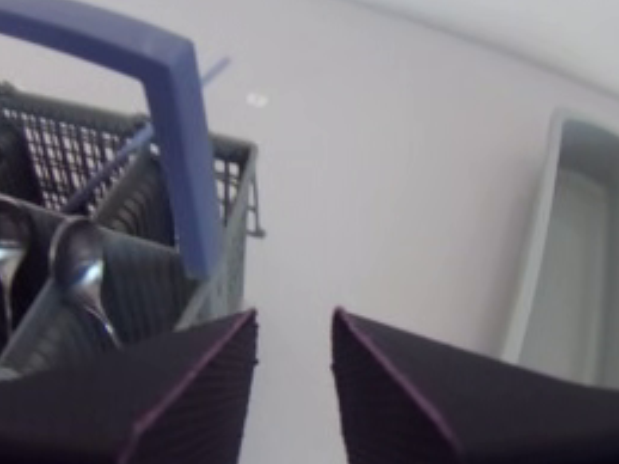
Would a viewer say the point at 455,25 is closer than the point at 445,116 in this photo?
No

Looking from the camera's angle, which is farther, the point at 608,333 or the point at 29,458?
the point at 608,333

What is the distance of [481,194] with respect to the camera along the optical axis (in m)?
0.430

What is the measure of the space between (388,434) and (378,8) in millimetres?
671

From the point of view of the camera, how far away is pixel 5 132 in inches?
11.45

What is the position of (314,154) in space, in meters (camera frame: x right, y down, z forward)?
(0.004, -0.063, 0.442)

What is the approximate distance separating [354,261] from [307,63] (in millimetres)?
260

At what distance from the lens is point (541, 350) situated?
0.330 metres

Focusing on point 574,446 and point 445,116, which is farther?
point 445,116

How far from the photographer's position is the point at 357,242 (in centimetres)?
38.3

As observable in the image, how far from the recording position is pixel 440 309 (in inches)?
13.73

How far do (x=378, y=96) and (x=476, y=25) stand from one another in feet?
0.717

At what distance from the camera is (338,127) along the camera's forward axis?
0.469m

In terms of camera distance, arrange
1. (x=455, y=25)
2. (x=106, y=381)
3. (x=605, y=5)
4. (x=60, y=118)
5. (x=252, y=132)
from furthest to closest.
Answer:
(x=455, y=25) > (x=605, y=5) > (x=252, y=132) > (x=60, y=118) > (x=106, y=381)

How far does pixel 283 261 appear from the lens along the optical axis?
14.31 inches

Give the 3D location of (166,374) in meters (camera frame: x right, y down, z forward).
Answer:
(-0.017, 0.017, 0.063)

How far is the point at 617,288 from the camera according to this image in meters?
0.346

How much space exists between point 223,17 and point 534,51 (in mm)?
384

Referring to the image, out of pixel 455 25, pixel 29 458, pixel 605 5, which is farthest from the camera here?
pixel 455 25

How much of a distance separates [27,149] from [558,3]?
0.577 metres

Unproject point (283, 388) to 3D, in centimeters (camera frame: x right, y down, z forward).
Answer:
(-1.5, 8.9, 30.1)

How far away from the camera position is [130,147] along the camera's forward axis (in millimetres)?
284

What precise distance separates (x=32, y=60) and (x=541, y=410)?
1.918 feet
